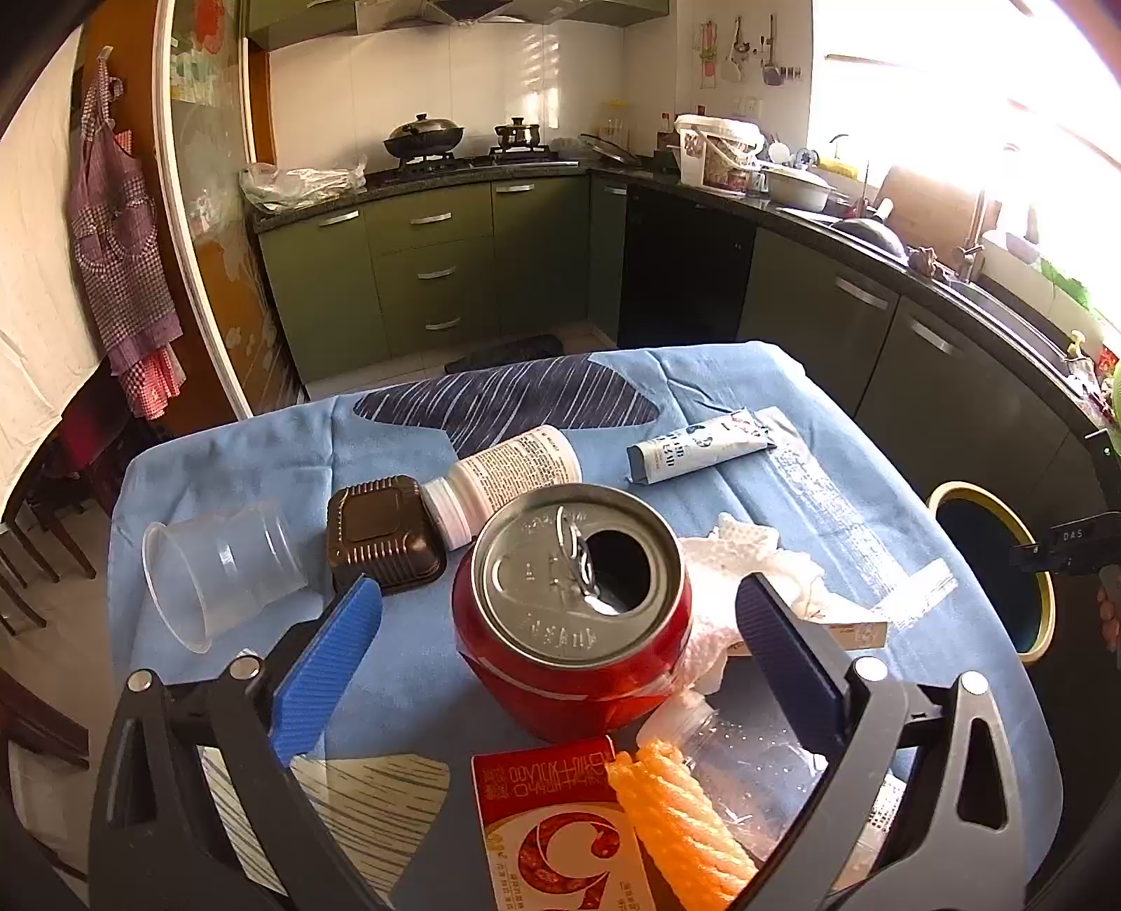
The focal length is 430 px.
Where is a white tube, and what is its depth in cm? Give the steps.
Location: (733, 434)
Opposite edges: (691, 424), (704, 467)
Size in pixels = √((704 - 691)² + (467 - 424)²) = 45 px
True size ≈ 2.9 cm
Distance = focal length · true size / size in pixels = 430 · 2.9 / 45 = 27.7 cm
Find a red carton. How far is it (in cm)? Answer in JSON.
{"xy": [539, 820], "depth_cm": 10.9}
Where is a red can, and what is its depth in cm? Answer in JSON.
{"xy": [569, 593], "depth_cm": 10.1}
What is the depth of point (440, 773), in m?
0.148
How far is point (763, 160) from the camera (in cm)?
105.2
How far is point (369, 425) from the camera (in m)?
0.294
